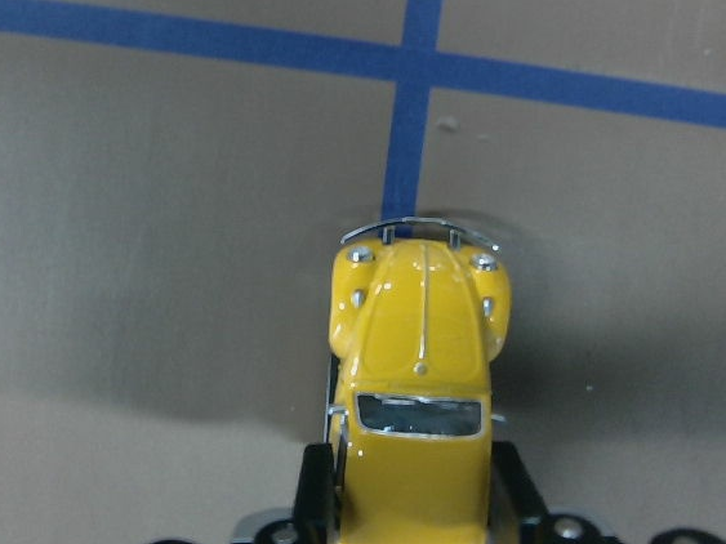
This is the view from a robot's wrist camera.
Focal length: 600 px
Query: Could you estimate how far the spot at column 579, row 481 is from the camera?
Result: It's 18.9 cm away.
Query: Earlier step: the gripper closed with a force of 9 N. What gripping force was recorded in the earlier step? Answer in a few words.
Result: 9 N
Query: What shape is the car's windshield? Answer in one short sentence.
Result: It is a wide rectangle with rounded corners.
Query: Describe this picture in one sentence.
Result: A toy car sits between dark gripper fingers on a plain surface marked with blue lines.
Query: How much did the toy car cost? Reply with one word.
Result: Unknown
Query: Is the spot at column 526, row 190 more distant from the camera than 37 cm? Write 1 for yes and 0 for no.
Result: 0
Query: What's the range from the camera to the yellow beetle car at pixel column 421, row 331?
Result: It's roughly 14.7 cm from the lens.
